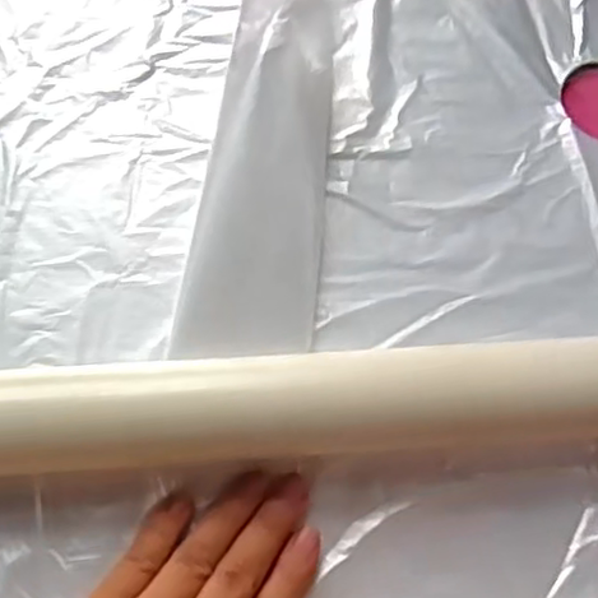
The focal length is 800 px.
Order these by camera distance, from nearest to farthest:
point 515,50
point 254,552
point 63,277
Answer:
1. point 254,552
2. point 63,277
3. point 515,50

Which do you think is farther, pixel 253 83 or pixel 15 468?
pixel 253 83

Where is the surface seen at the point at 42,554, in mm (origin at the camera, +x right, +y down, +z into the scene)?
(-101, 100, 314)

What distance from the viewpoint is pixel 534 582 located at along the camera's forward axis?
33.1 centimetres

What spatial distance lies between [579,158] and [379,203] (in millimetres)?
96

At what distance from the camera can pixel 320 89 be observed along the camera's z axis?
0.36 m

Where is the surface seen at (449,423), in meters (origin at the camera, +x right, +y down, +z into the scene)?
(0.061, 0.051, 0.339)

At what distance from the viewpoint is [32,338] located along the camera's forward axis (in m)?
0.34

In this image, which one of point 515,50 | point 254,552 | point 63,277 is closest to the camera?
point 254,552

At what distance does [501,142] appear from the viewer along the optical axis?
0.38m

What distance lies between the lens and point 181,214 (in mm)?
356

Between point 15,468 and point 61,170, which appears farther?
point 61,170

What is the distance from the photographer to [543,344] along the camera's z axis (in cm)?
33.8

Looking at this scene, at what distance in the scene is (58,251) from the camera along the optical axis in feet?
1.14

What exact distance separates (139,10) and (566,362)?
252mm

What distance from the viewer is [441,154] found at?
37.9 cm

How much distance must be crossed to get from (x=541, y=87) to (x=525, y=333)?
0.12 meters

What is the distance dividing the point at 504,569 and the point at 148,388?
6.25 inches

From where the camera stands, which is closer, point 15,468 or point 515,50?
point 15,468

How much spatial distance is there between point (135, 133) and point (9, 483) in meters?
0.16

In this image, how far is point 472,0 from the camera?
399 mm

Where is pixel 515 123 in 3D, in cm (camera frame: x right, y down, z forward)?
(10.1, -8.3, 38.7)

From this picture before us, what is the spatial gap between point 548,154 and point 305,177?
0.383 feet
